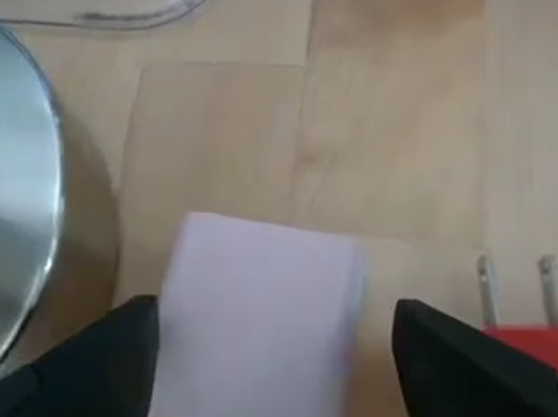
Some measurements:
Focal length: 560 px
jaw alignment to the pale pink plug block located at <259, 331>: left 0.1 in / down 0.1 in
